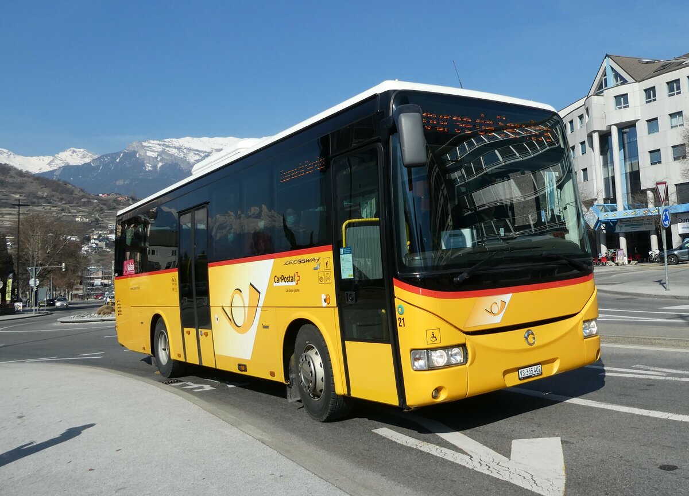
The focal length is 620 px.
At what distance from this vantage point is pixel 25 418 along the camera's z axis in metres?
7.64

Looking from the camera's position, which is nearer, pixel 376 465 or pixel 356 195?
pixel 376 465

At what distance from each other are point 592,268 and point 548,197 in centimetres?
103

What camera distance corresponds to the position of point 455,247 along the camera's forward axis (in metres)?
5.64

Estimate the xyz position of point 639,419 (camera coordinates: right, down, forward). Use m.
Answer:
(2.86, 1.66, 5.99)

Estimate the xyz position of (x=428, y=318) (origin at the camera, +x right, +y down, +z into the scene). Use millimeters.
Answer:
(736, 625, 5441)

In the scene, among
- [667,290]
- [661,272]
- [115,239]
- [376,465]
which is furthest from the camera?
[661,272]

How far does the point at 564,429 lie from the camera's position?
19.3 feet

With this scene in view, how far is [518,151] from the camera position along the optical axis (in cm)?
639

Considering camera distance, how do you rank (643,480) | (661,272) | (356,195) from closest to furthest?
1. (643,480)
2. (356,195)
3. (661,272)

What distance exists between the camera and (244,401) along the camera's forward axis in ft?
28.8

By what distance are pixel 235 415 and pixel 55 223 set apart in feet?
252

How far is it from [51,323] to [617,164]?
185ft

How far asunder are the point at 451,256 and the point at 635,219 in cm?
6458

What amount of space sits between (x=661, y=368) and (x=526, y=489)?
203 inches

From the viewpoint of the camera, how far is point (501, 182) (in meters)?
6.11

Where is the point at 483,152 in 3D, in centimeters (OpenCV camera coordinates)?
(138, -95, 611)

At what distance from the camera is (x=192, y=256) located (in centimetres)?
1023

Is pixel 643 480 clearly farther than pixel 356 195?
No

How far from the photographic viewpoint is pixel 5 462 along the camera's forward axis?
5.72 m

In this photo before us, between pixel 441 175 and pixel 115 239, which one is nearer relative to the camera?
pixel 441 175

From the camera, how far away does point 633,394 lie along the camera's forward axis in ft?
23.2

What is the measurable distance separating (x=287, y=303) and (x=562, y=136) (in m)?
3.70
